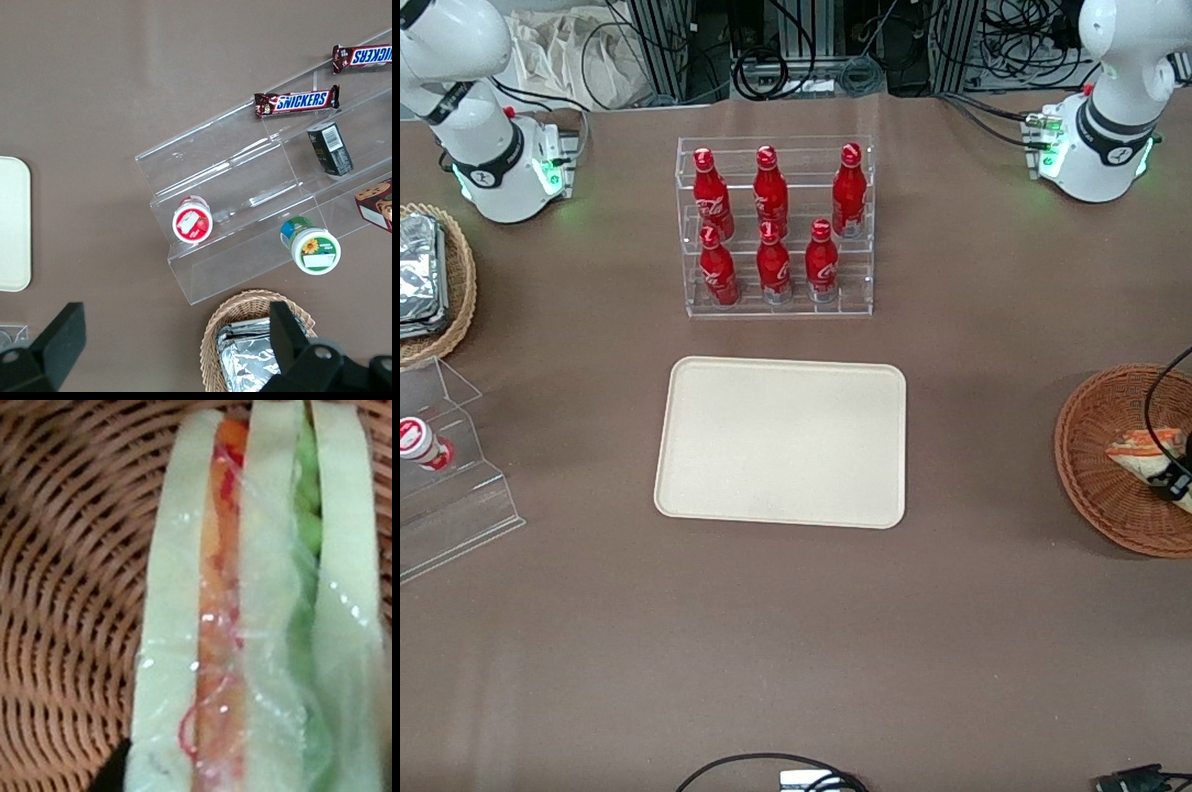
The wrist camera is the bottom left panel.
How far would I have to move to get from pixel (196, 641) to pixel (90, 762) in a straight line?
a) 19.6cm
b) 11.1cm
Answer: b) 11.1cm
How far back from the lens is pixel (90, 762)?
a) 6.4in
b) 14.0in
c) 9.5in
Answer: c) 9.5in
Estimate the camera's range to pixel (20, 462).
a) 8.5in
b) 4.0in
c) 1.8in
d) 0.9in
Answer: a) 8.5in
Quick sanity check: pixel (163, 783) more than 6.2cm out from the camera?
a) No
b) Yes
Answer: b) Yes
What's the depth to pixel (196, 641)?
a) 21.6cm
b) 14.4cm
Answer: b) 14.4cm
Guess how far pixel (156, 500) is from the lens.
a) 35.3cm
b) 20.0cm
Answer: b) 20.0cm
